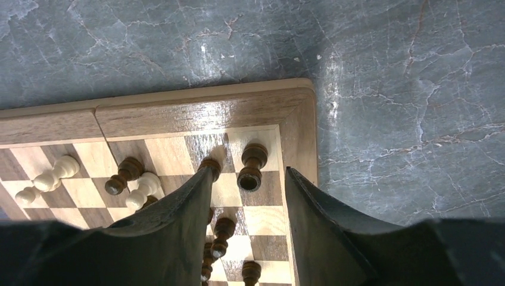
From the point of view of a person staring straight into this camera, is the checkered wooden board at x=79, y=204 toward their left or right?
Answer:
Right
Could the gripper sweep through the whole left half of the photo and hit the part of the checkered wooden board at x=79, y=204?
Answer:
Yes
